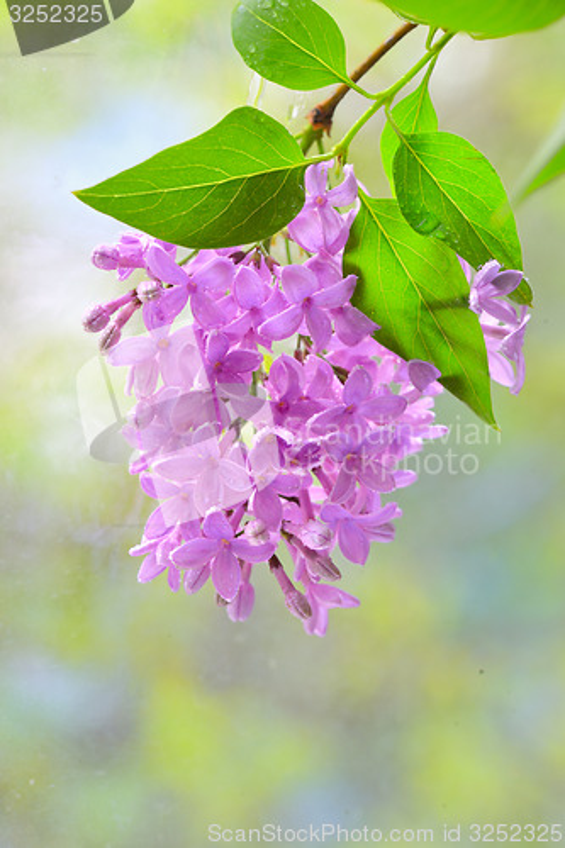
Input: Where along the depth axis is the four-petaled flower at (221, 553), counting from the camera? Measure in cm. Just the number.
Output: 26.6
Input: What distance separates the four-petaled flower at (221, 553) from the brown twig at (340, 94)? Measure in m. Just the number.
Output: 0.111
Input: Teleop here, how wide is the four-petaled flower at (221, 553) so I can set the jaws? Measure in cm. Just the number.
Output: 1.8
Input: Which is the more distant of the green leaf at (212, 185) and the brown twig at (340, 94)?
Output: brown twig
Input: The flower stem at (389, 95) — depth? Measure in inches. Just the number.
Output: 10.6
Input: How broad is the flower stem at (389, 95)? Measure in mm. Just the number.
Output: 2
